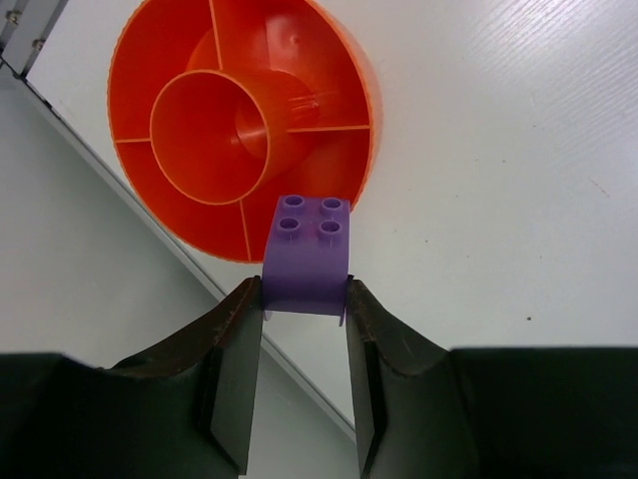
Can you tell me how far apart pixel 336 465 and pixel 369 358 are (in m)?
0.410

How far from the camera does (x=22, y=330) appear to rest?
0.295 m

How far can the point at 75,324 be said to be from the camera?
12.82 inches

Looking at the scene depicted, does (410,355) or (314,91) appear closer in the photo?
(410,355)

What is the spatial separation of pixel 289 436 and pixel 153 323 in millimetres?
187

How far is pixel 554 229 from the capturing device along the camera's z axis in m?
0.271

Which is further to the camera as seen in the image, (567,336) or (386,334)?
(567,336)

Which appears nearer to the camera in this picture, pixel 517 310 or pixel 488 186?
pixel 488 186

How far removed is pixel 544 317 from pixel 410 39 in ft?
0.733

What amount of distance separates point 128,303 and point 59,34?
0.232m

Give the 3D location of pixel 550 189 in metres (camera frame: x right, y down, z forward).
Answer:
(0.156, -0.034, 0.262)

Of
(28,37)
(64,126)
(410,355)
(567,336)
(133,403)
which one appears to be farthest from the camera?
(64,126)

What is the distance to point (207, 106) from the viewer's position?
21.8 cm

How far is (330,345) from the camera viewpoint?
1.162 feet

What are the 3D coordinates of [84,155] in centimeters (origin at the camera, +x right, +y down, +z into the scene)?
(-23.5, -8.4, 39.2)

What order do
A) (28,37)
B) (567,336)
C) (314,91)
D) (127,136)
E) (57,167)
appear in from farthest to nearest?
1. (57,167)
2. (28,37)
3. (567,336)
4. (314,91)
5. (127,136)

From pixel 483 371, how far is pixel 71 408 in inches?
1.59

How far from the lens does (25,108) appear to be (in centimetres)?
40.2

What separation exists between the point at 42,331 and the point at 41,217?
0.357ft

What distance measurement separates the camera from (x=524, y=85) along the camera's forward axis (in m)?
0.244

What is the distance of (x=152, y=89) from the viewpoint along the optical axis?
0.226 metres

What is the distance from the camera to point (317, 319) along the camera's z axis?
0.347 metres

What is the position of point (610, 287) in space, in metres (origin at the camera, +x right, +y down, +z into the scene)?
(0.207, 0.034, 0.275)
